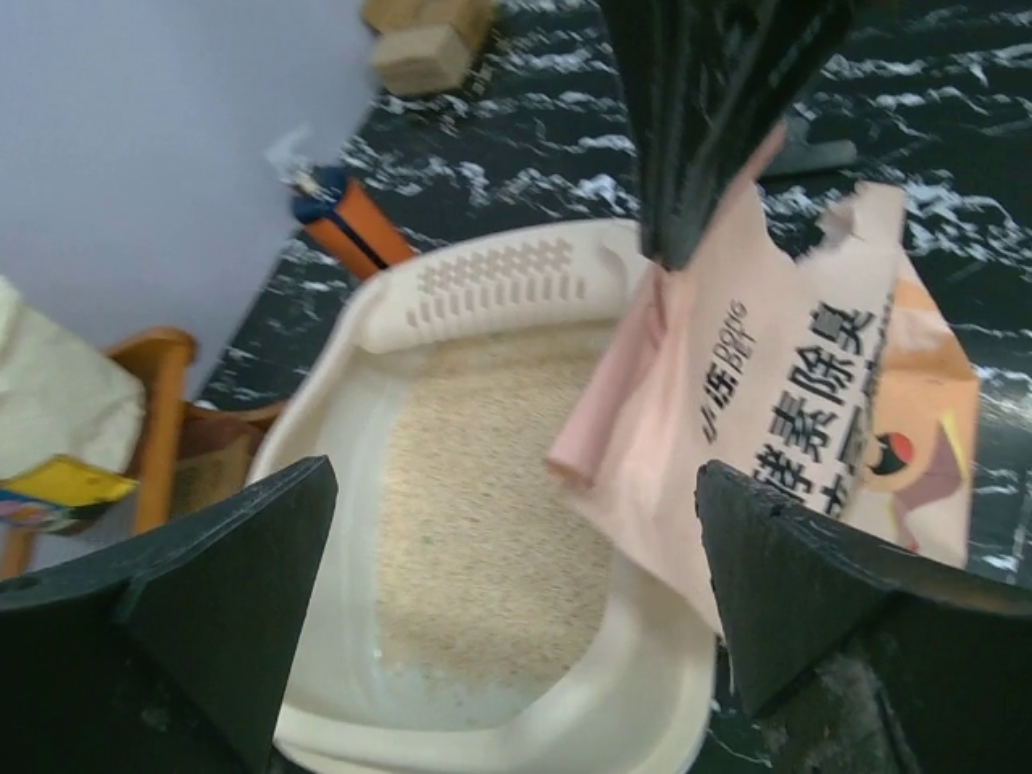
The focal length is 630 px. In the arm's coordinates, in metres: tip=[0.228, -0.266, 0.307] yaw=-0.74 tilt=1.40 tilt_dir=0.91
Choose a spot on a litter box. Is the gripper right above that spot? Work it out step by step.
Litter box: pixel (629, 710)
Going straight down, the gripper lands at: (654, 598)
Gap right in the picture ≈ -0.015 m
Gap up in the picture ≈ -0.042 m
Picture right, in the arm's axes = (cos(yaw), sin(yaw)) = (cos(-0.74), sin(-0.74)) = (0.738, -0.674)
Picture up, in the arm's axes = (-sin(yaw), cos(yaw)) = (0.674, 0.738)
Move = gap right × picture right + gap up × picture up = -0.015 × (0.738, -0.674) + (-0.042) × (0.674, 0.738) = (-0.039, -0.021) m
New position = tip + move = (0.228, -0.266) + (-0.039, -0.021) = (0.189, -0.287) m
Length of the move = √((-0.039)² + (-0.021)²) = 0.044 m
Lined up (within 0.02 m)? 0.044 ≥ 0.02, so no
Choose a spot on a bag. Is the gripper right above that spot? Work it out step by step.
Bag: pixel (744, 358)
Going straight down, the gripper lands at: (654, 598)
Gap right in the picture ≈ 0.055 m
Gap up in the picture ≈ 0.070 m
Picture right, in the arm's axes = (cos(yaw), sin(yaw)) = (cos(-0.74), sin(-0.74)) = (0.738, -0.674)
Picture up, in the arm's axes = (-sin(yaw), cos(yaw)) = (0.674, 0.738)
Move = gap right × picture right + gap up × picture up = 0.055 × (0.738, -0.674) + 0.070 × (0.674, 0.738) = (0.088, 0.015) m
New position = tip + move = (0.228, -0.266) + (0.088, 0.015) = (0.316, -0.251) m
Length of the move = √(0.088² + 0.015²) = 0.089 m
Lined up (within 0.02 m)? 0.089 ≥ 0.02, so no
